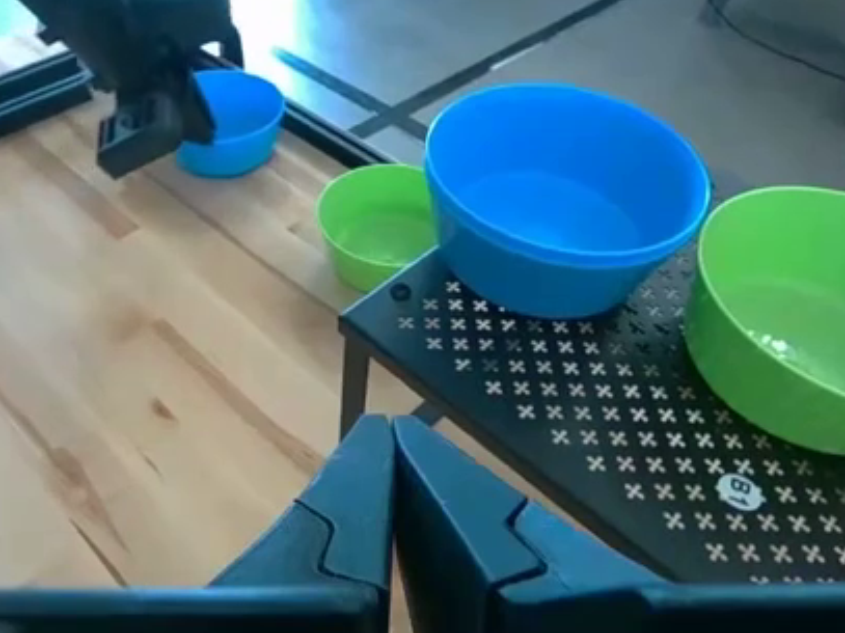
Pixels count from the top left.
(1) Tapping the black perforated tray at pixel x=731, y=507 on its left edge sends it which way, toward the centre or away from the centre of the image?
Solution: away from the centre
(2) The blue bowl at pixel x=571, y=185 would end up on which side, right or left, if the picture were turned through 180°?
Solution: left
